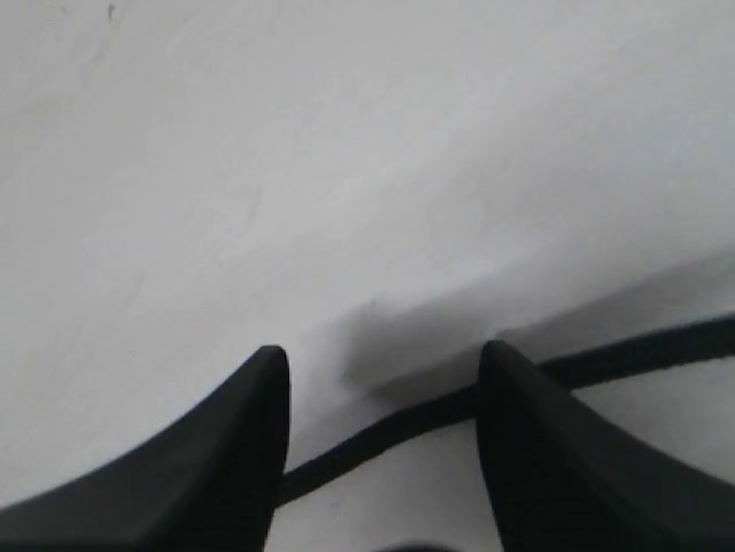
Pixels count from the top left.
If I'm looking through this camera, how far away is point (380, 135)?
A) 14.1 centimetres
B) 7.8 centimetres
A)
What distance is point (308, 357) from the camera at?
A) 8.4 centimetres
B) 14.9 centimetres
B)
Could you estimate how far point (232, 255) is from the camera?
A) 28.3 centimetres
B) 8.7 centimetres
C) 15.7 centimetres
D) 4.8 centimetres
C)
Depth estimate for point (149, 475), please.
A) 6.8 centimetres
B) 1.9 centimetres
C) 3.6 centimetres
A)
What's the distance from my viewpoint to point (728, 145)?
A) 11.4 centimetres
B) 18.0 centimetres
C) 28.3 centimetres
A)
Given 5.9 centimetres, is point (546, 192) nearer the camera than that?
A) Yes
B) No
B)
